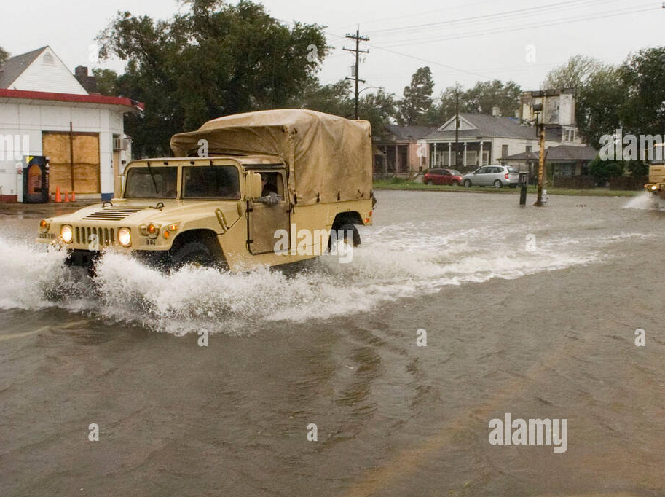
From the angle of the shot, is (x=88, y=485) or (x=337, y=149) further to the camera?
(x=337, y=149)

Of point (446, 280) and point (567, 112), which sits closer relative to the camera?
point (446, 280)

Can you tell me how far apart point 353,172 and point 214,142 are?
233cm

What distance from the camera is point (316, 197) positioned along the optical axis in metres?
11.5

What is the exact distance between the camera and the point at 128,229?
28.0 feet

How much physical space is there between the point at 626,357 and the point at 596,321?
1737 mm

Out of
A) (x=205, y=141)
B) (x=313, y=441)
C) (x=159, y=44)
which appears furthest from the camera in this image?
(x=159, y=44)

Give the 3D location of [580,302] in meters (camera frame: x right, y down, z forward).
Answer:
(3.31, 0.72, 10.68)

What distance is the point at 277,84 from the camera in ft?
157

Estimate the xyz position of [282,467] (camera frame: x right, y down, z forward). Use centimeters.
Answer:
(-31, 135, 488)

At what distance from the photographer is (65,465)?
483 centimetres

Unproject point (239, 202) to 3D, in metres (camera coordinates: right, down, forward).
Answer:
(-1.14, -0.56, 9.69)

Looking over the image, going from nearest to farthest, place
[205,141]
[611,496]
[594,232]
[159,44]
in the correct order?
[611,496] < [205,141] < [594,232] < [159,44]

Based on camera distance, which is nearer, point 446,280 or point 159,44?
point 446,280

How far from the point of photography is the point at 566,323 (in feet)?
30.4

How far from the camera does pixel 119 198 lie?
34.0 feet

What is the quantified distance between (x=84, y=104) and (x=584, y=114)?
132 ft

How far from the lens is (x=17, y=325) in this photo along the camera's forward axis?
862 centimetres

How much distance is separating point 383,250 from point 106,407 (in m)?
9.50

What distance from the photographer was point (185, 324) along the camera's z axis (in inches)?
339

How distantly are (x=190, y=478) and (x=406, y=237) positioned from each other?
46.6 feet

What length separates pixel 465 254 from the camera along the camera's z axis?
15.5 meters

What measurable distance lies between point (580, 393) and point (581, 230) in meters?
15.0
